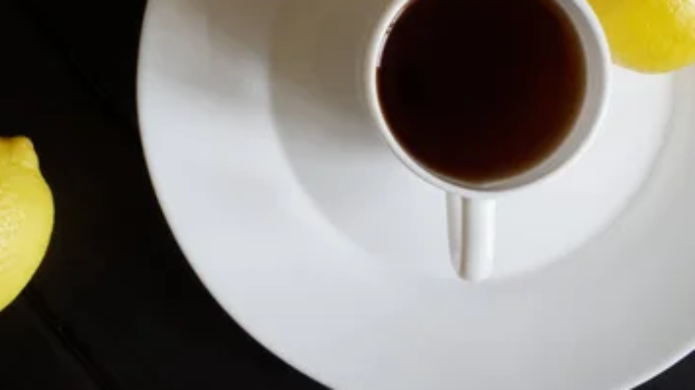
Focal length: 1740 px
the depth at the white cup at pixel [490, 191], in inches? ~21.9 in.
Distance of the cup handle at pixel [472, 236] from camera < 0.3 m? Nope.
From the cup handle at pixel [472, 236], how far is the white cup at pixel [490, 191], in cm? ~1.6 cm.
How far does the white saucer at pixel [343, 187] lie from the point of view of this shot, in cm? ~60.0 cm.
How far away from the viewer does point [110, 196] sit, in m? ~0.638 m.
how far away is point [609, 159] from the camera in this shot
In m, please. ~0.596 m.
